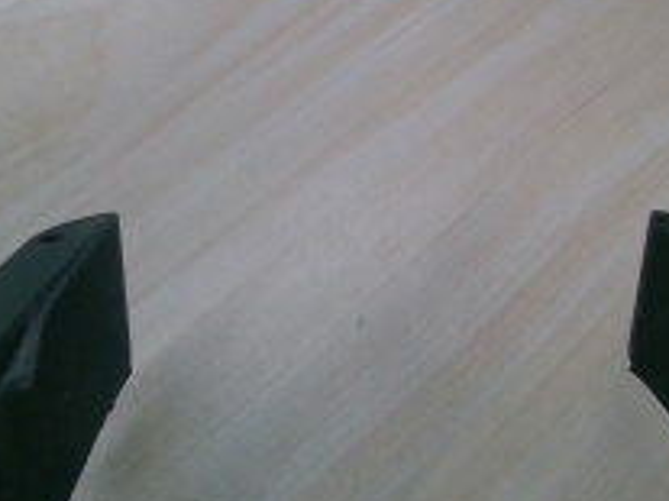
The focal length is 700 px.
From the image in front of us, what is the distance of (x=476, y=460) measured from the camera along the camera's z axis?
4.90 inches

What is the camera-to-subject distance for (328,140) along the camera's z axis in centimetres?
14.9

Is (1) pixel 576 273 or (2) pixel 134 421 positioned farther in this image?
(1) pixel 576 273

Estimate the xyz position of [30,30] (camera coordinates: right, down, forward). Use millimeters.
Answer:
(-69, -50, 152)

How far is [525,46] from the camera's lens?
0.544 feet

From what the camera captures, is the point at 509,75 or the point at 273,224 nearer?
the point at 273,224

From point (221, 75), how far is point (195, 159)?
0.89 inches

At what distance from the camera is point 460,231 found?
143mm

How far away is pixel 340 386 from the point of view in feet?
0.417

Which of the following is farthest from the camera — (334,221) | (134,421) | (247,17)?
(247,17)

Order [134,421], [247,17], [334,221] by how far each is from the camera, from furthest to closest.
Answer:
[247,17] → [334,221] → [134,421]

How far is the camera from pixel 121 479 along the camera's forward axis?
11.6 cm

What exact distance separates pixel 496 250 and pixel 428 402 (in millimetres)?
35

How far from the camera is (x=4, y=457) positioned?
0.065 metres

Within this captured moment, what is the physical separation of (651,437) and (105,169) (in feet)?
0.379

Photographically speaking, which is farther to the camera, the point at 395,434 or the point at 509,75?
the point at 509,75

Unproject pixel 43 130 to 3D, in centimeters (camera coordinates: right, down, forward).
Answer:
(-6.1, -2.5, 14.2)

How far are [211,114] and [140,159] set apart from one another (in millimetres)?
18

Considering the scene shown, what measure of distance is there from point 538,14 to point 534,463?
10.7 centimetres

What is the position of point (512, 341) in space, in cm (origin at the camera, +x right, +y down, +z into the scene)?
(3.3, 1.7, 13.5)

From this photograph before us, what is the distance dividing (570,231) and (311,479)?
73 millimetres

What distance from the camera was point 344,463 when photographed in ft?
0.399

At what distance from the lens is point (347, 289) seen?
135 millimetres
